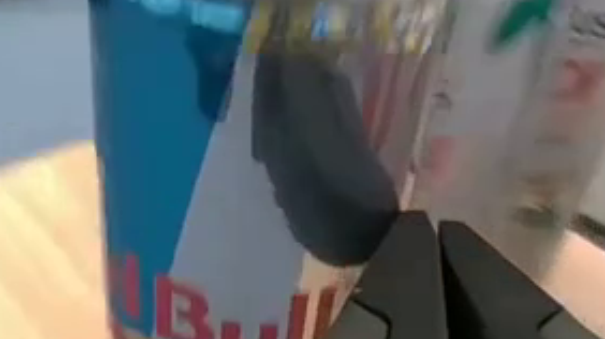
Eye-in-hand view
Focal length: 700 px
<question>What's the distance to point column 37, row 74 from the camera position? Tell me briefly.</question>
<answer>It's roughly 40.5 cm from the lens.</answer>
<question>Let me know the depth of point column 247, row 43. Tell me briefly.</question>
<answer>About 8.7 cm from the camera.</answer>
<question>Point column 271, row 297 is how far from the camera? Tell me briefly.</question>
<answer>Its depth is about 10.7 cm.</answer>
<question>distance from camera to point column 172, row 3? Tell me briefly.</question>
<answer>I'd say 8.6 cm.</answer>
